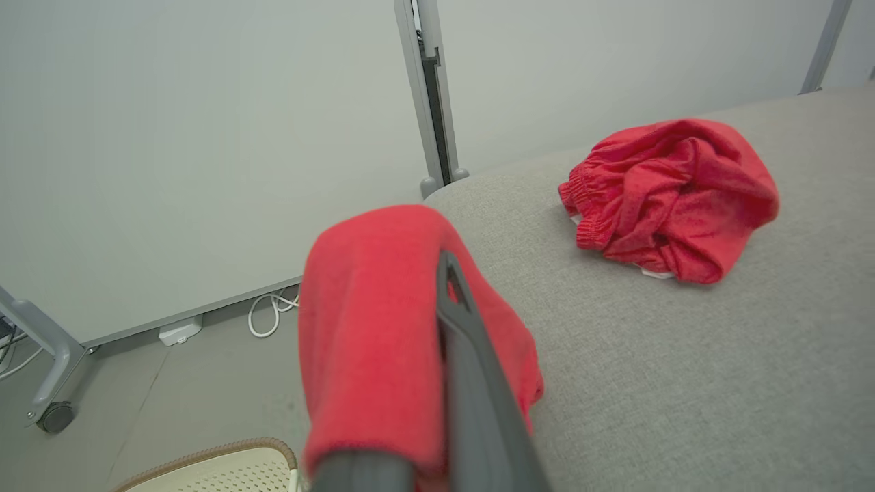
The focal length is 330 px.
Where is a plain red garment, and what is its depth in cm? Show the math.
Pixel: (670, 190)
Edge pixels: (647, 269), (692, 119)
Size in the image = √((692 - 647)² + (269 - 119)²) = 157 px
Real size ≈ 11.6 cm
Distance from the camera = focal length · real size / size in the image = 330 · 11.6 / 157 = 24.4 cm
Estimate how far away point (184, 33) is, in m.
0.519
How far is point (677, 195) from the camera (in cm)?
24.3
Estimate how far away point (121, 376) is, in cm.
76.5
